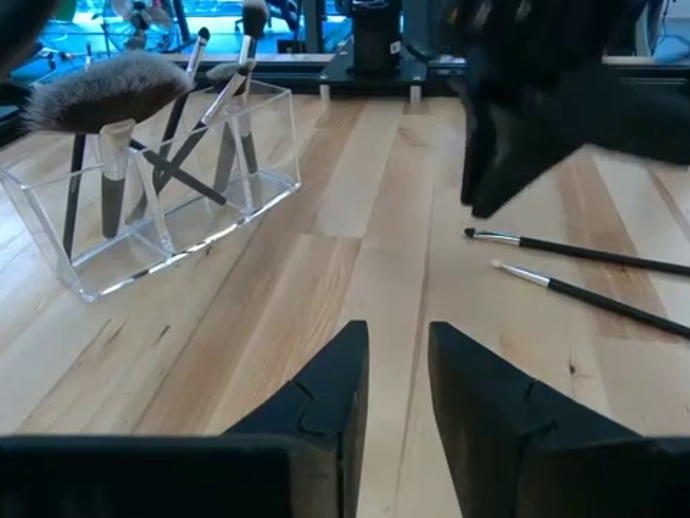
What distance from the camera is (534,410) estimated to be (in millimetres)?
64

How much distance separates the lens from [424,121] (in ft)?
1.631

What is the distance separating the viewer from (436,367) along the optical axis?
0.095m

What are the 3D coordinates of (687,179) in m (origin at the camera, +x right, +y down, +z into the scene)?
(0.279, -0.065, 0.368)

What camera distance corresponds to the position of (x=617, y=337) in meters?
0.241

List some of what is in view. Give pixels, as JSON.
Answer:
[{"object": "clear plastic tray", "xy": [155, 189]}]

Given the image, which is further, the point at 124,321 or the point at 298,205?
the point at 298,205

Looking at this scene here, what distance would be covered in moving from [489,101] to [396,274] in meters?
0.116

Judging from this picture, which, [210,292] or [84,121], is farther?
[210,292]

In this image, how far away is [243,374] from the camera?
23.8cm

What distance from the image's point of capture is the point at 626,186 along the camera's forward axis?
1.201ft

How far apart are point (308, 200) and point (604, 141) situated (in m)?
0.228

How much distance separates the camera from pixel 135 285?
0.995 ft

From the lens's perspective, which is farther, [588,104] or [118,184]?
[118,184]

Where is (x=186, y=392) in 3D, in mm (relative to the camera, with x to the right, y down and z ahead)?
(-79, 66, 233)

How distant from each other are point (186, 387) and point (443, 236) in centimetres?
19.1

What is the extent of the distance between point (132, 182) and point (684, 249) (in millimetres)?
354

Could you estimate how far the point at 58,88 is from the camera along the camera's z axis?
0.218 m
